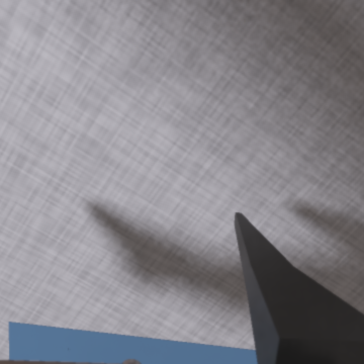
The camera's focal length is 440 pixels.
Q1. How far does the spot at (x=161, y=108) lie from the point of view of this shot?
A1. Around 219 mm.

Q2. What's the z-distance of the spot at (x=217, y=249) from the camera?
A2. Around 252 mm.

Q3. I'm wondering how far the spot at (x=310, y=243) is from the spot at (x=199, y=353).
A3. Around 102 mm.

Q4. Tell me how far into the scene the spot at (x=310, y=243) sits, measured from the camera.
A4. Around 252 mm.

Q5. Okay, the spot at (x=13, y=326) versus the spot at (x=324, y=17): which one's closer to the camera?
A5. The spot at (x=324, y=17).

